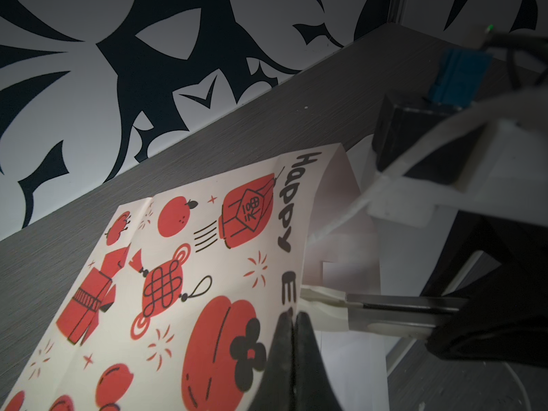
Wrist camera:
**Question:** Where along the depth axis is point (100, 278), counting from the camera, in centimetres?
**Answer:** 23.8

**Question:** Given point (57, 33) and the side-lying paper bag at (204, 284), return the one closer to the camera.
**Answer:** side-lying paper bag at (204, 284)

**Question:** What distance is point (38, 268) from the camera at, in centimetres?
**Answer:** 38.3

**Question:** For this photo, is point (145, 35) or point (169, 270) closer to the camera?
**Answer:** point (169, 270)

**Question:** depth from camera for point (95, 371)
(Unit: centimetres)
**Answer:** 17.4

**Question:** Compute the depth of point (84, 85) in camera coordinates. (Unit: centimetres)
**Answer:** 38.4

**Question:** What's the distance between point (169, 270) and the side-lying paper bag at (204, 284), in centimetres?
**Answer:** 5.0

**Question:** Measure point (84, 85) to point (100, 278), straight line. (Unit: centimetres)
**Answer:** 31.6

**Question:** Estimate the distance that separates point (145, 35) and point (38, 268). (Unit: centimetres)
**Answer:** 38.1

